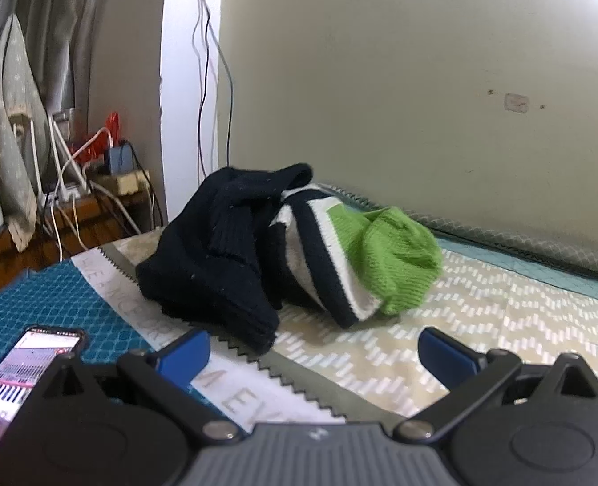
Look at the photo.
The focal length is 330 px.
How far is the surface at column 49, row 290 to the bright green knit at column 393, row 255 (m)?
It comes to 0.354 meters.
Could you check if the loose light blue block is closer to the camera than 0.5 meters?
I'd need a view that shows the loose light blue block, and this one doesn't.
Find a wall. Give the pixel, then the depth in m.
column 422, row 82, 0.468 meters
